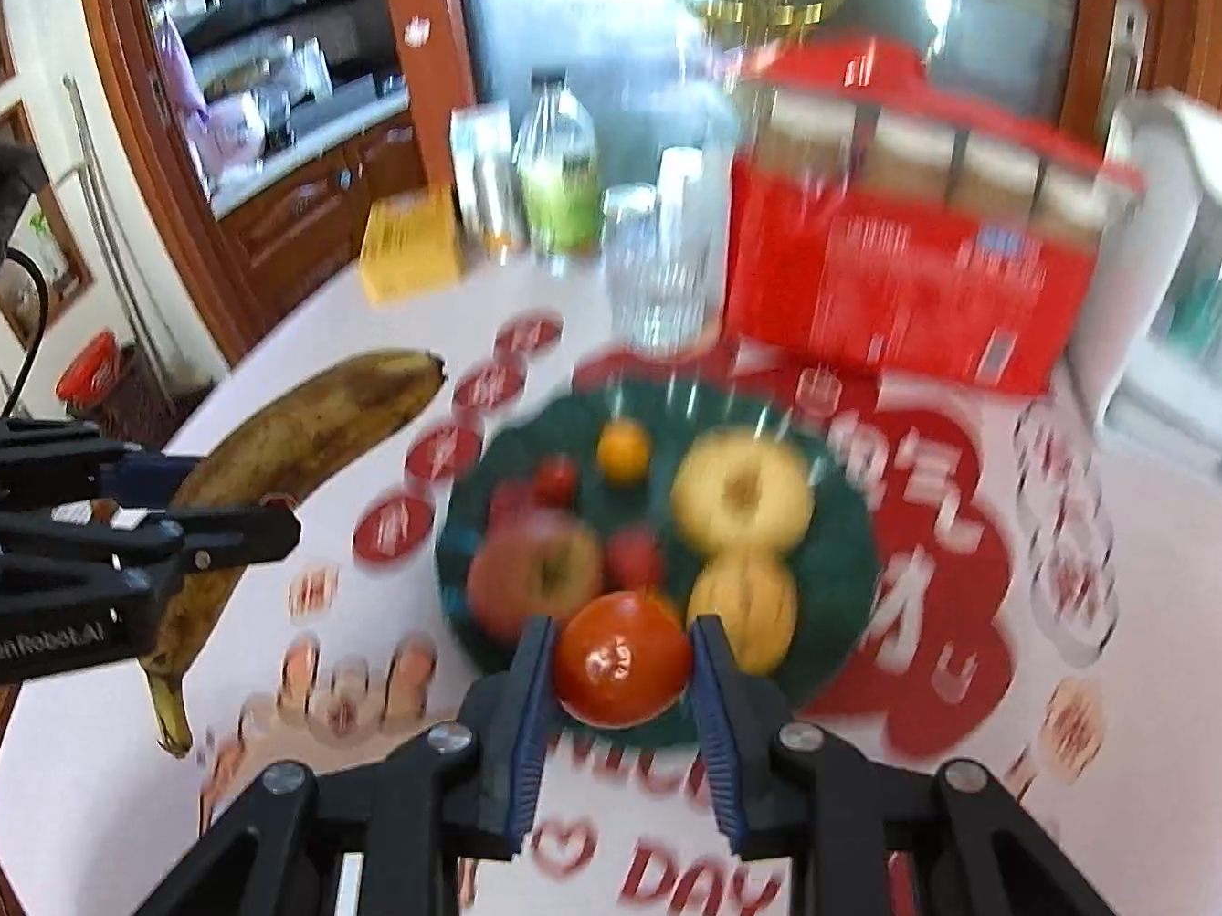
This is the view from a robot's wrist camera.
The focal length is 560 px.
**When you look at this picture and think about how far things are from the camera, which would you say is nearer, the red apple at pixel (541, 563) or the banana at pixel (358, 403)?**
banana

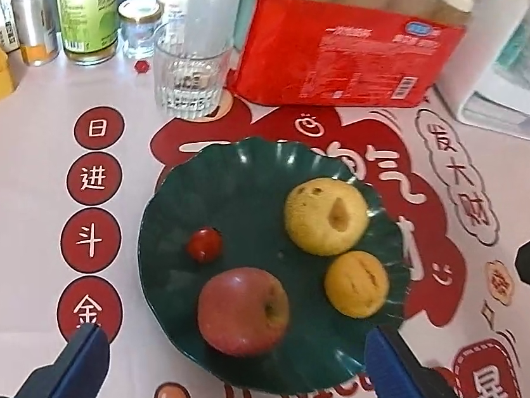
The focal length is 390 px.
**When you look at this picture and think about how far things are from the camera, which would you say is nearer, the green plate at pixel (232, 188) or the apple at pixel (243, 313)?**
apple

